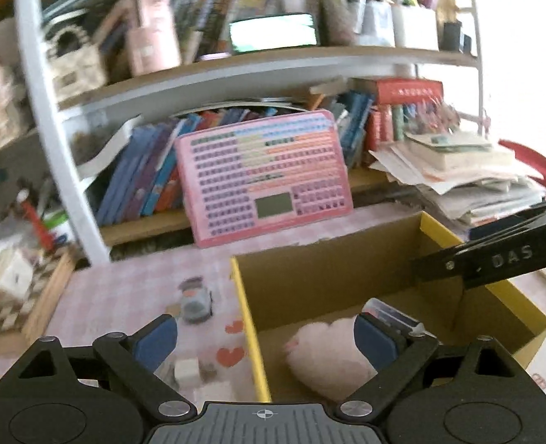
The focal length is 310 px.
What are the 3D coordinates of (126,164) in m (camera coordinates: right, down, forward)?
(-0.305, -0.124, 0.590)

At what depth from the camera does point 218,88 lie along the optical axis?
70.8cm

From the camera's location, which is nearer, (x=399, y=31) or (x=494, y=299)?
(x=494, y=299)

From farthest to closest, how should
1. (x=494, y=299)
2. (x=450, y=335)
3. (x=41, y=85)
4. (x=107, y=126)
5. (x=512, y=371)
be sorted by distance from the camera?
(x=107, y=126), (x=41, y=85), (x=450, y=335), (x=494, y=299), (x=512, y=371)

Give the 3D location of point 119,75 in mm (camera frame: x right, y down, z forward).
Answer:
(-287, -285, 493)

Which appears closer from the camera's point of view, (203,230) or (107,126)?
(203,230)

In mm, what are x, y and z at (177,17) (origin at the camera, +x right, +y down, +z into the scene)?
(-182, -404, 492)

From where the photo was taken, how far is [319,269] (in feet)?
1.121

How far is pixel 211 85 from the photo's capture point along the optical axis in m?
0.702

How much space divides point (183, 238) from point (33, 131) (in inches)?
16.31

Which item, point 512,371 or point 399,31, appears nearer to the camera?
point 512,371

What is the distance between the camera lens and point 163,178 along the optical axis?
61.7 cm

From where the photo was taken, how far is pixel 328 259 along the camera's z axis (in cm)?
34.0

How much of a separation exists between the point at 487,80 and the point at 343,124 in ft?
1.330

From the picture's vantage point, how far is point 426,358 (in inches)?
2.96

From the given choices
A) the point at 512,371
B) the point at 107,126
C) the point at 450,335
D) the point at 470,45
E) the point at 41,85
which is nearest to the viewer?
the point at 512,371

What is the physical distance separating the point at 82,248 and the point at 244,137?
450 millimetres

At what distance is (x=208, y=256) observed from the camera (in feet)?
1.795

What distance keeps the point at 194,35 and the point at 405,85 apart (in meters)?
0.505

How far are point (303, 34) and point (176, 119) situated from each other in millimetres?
301

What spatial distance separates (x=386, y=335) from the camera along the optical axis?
10.4cm

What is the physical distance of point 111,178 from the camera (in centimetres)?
60.0

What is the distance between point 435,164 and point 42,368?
626 mm
